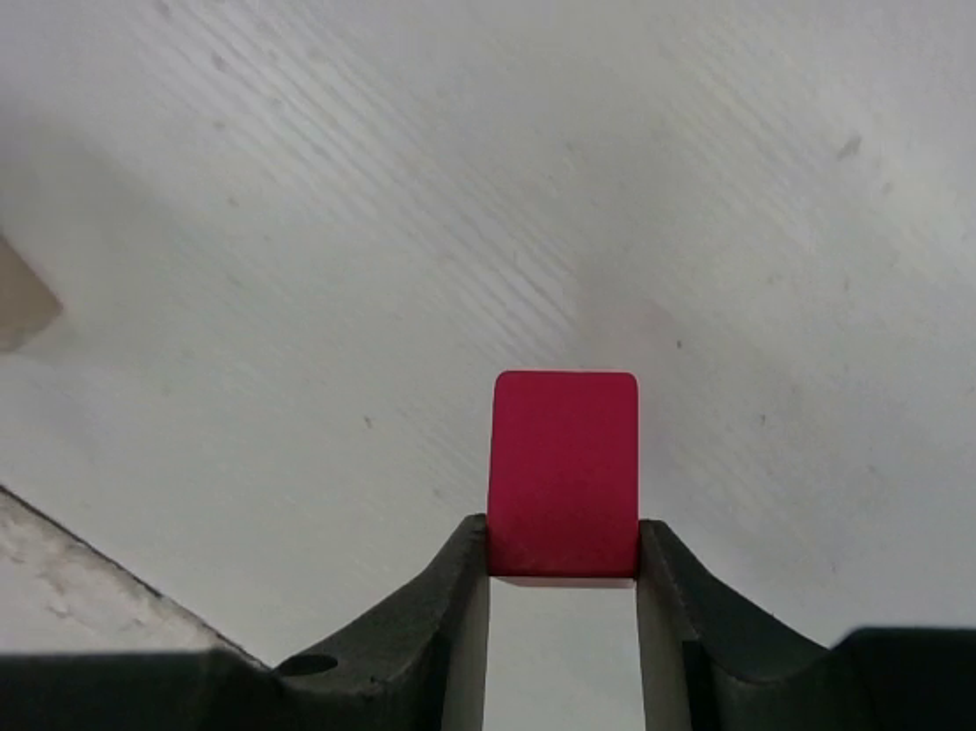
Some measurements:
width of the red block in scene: 29 millimeters
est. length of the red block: 40 millimeters
